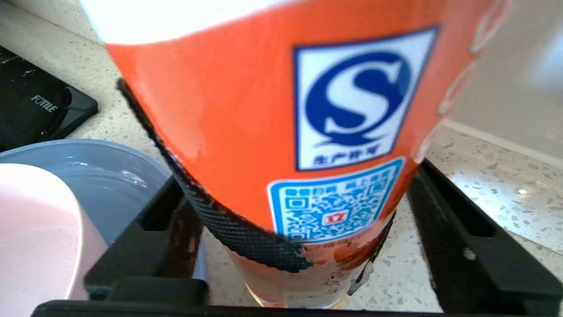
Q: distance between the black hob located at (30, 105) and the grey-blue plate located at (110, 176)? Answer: 125 millimeters.
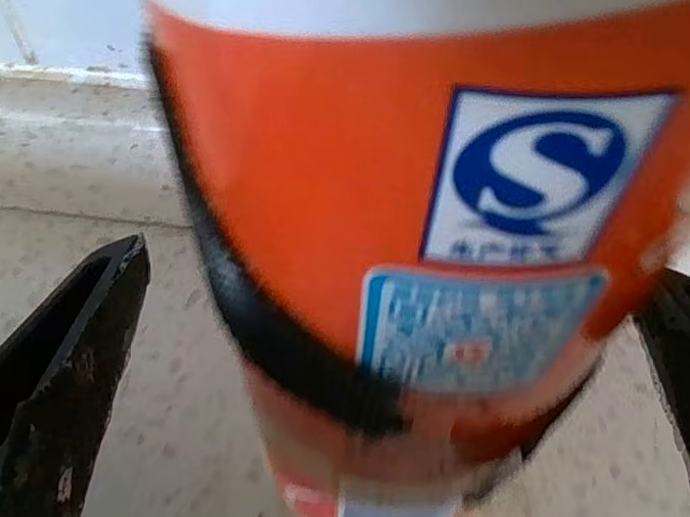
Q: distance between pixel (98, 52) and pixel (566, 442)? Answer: 165 millimeters.
